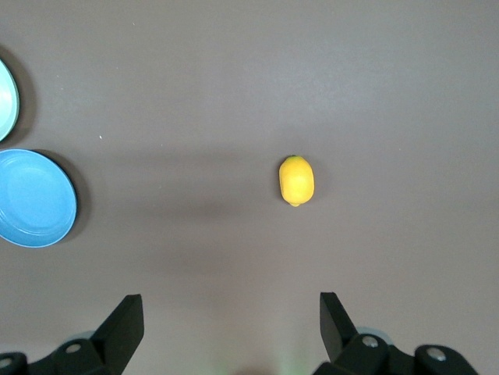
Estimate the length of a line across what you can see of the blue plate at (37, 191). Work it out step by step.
Physical size ≈ 19.2 cm
Edges: (38, 153), (38, 247)
Apparent size = 247 - 153 = 94 px
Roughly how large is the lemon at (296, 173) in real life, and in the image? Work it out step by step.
Physical size ≈ 9.1 cm
Edges: (296, 155), (296, 206)
Apparent size = 206 - 155 = 51 px
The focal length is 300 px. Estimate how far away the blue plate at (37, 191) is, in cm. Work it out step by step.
Depth = focal length * physical size / apparent size = 300 * 19.2 / 94 = 61.3 cm
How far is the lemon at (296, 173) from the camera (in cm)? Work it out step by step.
Depth = focal length * physical size / apparent size = 300 * 9.1 / 51 = 53.5 cm
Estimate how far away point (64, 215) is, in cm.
59.7
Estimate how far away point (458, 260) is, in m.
0.596
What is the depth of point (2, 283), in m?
0.657
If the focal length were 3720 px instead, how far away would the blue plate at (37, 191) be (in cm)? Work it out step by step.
Depth = focal length * physical size / apparent size = 3720 * 19.2 / 94 = 759.8 cm
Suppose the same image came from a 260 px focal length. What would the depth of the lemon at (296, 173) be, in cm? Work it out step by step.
Depth = focal length * physical size / apparent size = 260 * 9.1 / 51 = 46.4 cm
